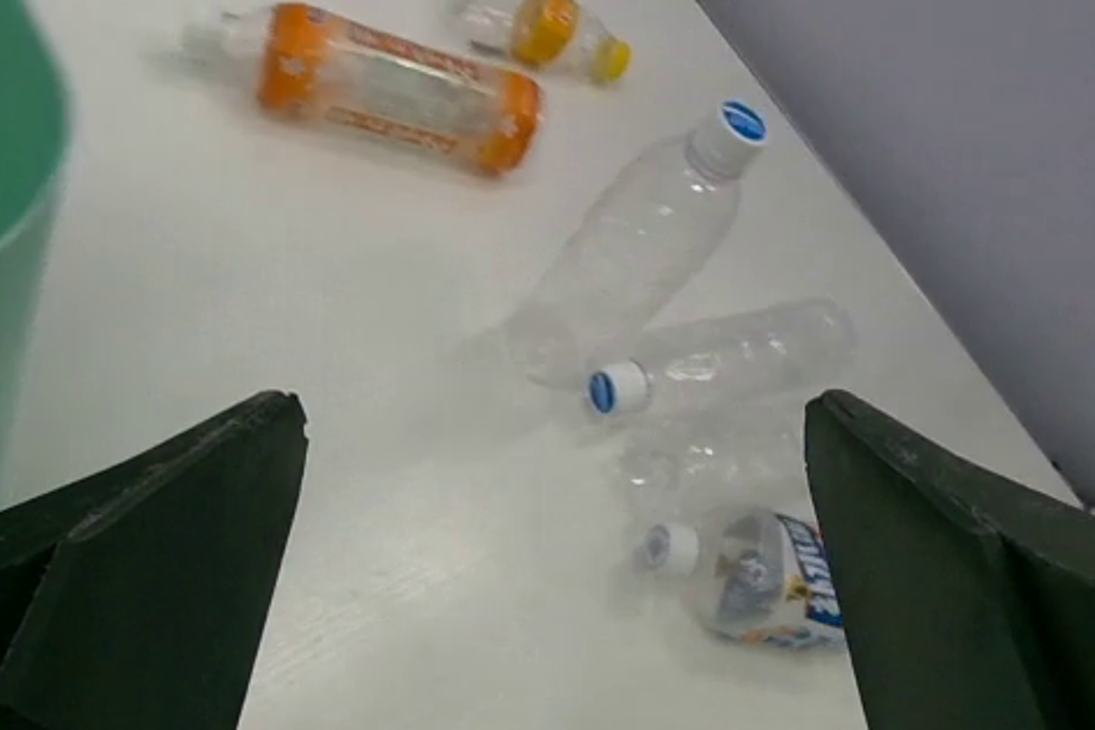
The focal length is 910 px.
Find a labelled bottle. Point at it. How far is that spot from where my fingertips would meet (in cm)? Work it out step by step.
Where the fingertips would meet: at (553, 402), depth ≈ 14.9 cm
Labelled bottle: at (328, 68), depth ≈ 52.3 cm
Ahead = object depth - fingertip depth = 52.3 - 14.9 = 37.4 cm
Right of the fingertips ≈ -14.5 cm
Down from the fingertips ≈ -15.2 cm
Distance = sqrt(ahead^2 + right^2 + down^2) = sqrt(37.4^2 + (-14.5)^2 + (-15.2)^2) = 42.9 cm
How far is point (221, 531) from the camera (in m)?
0.12
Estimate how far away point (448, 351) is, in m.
0.52
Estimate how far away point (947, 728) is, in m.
0.10
